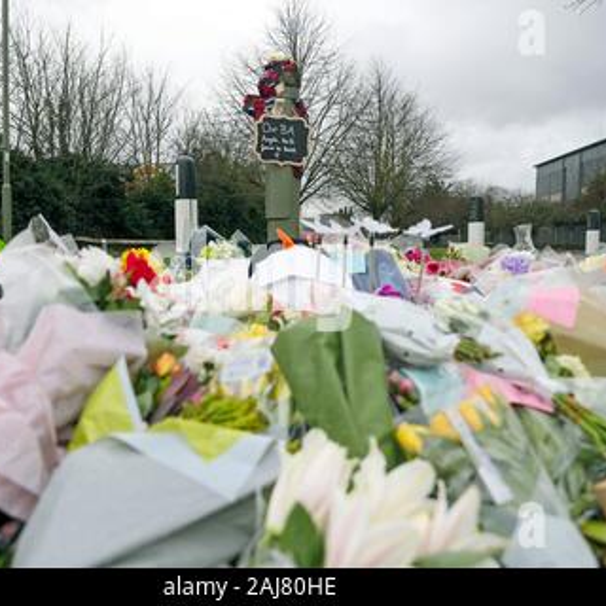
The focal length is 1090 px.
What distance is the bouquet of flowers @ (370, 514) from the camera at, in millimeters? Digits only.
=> 1129
